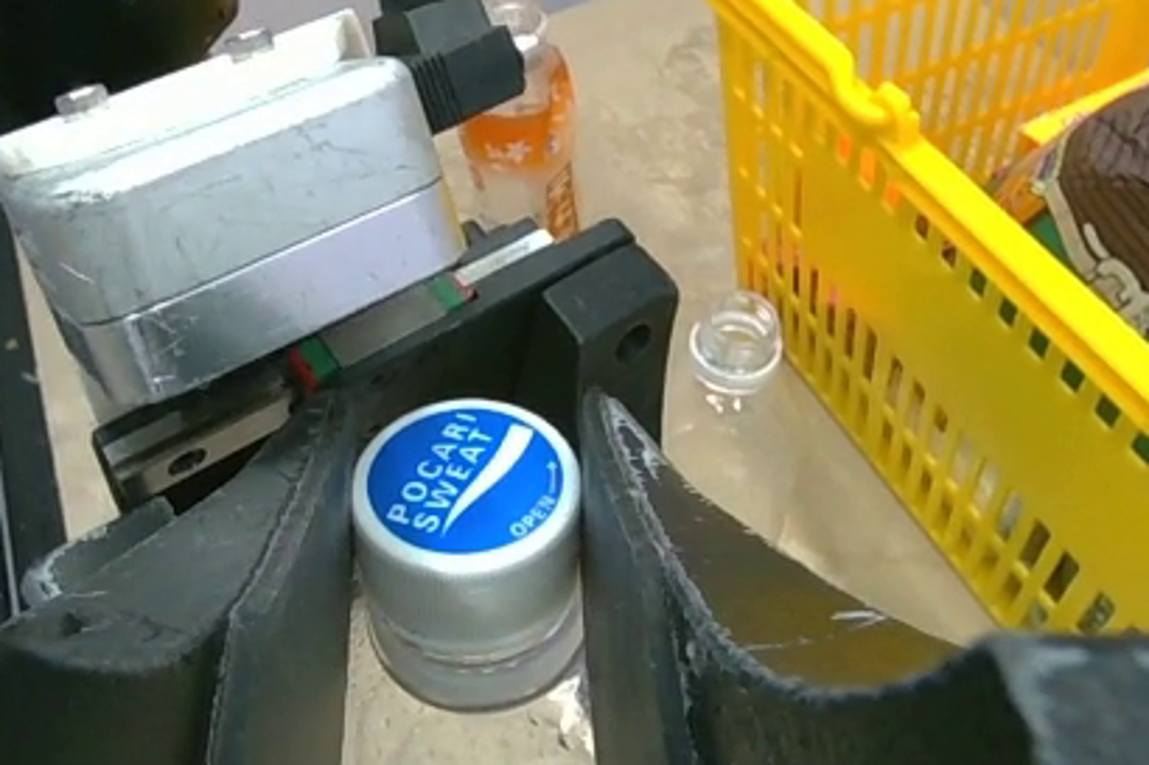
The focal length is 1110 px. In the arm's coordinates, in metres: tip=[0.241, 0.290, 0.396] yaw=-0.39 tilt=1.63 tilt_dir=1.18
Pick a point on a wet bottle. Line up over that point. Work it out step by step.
Wet bottle: at (477, 578)
Going straight down, the gripper lands at: (468, 418)
Offset right in the image ≈ 0.002 m
Offset up in the image ≈ -0.032 m
Image right, in the arm's axes = (cos(yaw), sin(yaw)) = (cos(-0.39), sin(-0.39)) = (0.925, -0.380)
Image up, in the arm's axes = (-sin(yaw), cos(yaw)) = (0.380, 0.925)
Move = offset right · image right + offset up · image up = 0.002 · (0.925, -0.380) + (-0.032) · (0.380, 0.925) = (-0.010, -0.030) m
Target = tip + move = (0.241, 0.290) + (-0.010, -0.030) = (0.231, 0.260) m
Distance to move = √((-0.010)² + (-0.030)²) = 0.032 m
Lined up before the move (within 0.02 m)? 0.032 ≥ 0.02, so no
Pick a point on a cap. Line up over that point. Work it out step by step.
Cap: at (466, 500)
Going straight down, the gripper lands at: (468, 418)
Offset right in the image ≈ 0.002 m
Offset up in the image ≈ -0.022 m
Image right, in the arm's axes = (cos(yaw), sin(yaw)) = (cos(-0.39), sin(-0.39)) = (0.925, -0.380)
Image up, in the arm's axes = (-sin(yaw), cos(yaw)) = (0.380, 0.925)
Move = offset right · image right + offset up · image up = 0.002 · (0.925, -0.380) + (-0.022) · (0.380, 0.925) = (-0.007, -0.021) m
Target = tip + move = (0.241, 0.290) + (-0.007, -0.021) = (0.234, 0.269) m
Distance to move = √((-0.007)² + (-0.021)²) = 0.022 m
Lined up before the move (within 0.02 m)? 0.022 ≥ 0.02, so no
